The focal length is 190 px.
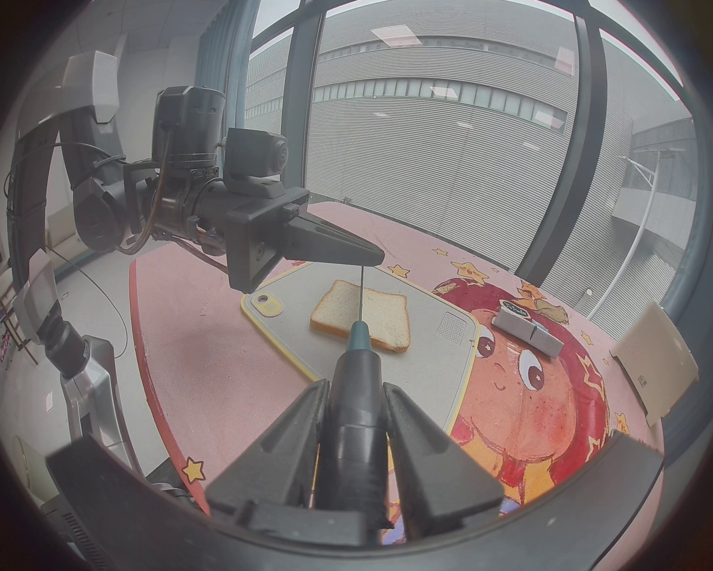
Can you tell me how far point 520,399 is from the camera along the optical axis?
0.507 ft

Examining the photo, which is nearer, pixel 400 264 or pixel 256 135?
pixel 256 135

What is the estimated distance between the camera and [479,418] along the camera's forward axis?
0.141 metres

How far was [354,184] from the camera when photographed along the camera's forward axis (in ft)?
3.508

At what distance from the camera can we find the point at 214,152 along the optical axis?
0.119 meters

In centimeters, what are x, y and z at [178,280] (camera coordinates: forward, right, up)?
(23.1, -26.9, 0.7)

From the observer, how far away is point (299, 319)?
0.688ft

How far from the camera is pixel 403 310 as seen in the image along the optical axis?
0.227 meters

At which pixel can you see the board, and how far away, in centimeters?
[439,372], 17.6 centimeters

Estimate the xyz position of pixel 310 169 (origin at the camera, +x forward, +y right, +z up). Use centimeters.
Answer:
(121.9, -31.6, 81.0)

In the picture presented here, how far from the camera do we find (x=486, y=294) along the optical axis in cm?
31.0

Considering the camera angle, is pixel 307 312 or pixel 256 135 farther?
pixel 307 312

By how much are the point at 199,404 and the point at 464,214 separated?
100.1cm

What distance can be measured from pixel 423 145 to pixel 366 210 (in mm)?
475

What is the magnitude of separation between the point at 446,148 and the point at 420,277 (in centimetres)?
75.2

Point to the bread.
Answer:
(364, 312)

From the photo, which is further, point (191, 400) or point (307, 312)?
point (307, 312)

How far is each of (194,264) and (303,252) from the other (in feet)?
0.877

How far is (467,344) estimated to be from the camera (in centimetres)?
20.9
